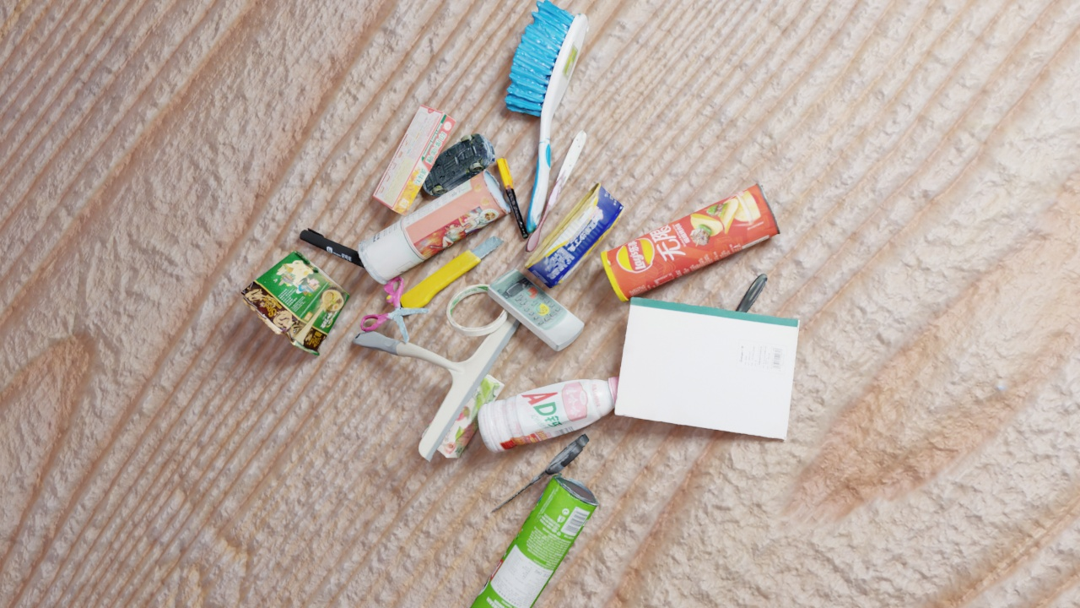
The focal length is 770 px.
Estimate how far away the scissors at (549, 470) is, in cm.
100.5
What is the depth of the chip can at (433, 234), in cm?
109.6
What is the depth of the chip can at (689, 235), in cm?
97.3
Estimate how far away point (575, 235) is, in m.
0.992
